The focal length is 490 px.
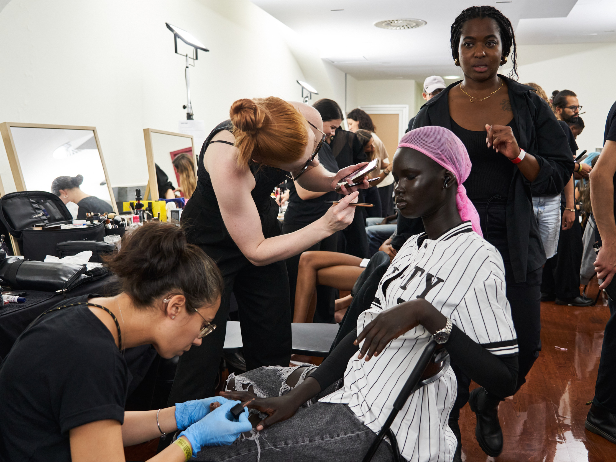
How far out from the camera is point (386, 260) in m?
1.64

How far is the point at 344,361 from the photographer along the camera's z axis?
51.2 inches

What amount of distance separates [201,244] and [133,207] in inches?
81.8

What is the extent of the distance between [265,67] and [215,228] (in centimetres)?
581

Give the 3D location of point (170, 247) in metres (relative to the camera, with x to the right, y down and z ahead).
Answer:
(-0.27, 0.03, 0.97)

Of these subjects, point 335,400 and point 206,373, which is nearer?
point 335,400

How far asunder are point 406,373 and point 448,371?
13 centimetres

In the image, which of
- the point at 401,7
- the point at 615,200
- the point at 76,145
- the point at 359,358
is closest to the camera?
the point at 359,358

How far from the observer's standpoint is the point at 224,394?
46.5 inches

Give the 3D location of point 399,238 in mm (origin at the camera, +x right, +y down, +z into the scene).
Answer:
(336, 28, 1800)

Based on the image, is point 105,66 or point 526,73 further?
point 526,73

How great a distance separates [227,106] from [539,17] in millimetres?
4091

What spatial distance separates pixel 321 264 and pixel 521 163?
1.39 meters

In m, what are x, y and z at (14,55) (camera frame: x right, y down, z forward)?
(-1.69, -1.01, 2.82)

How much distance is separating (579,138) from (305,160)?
8951 millimetres

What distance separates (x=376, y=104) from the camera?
12.4 m

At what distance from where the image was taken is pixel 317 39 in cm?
721

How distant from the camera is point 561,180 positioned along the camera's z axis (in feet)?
5.46

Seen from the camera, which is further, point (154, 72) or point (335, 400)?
point (154, 72)

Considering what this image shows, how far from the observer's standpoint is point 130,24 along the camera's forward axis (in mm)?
3869

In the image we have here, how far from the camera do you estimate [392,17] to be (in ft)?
19.7

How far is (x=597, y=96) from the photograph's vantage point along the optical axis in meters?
8.52

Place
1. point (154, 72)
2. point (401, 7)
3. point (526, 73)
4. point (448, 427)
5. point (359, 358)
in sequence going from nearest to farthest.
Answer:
point (359, 358), point (448, 427), point (154, 72), point (401, 7), point (526, 73)
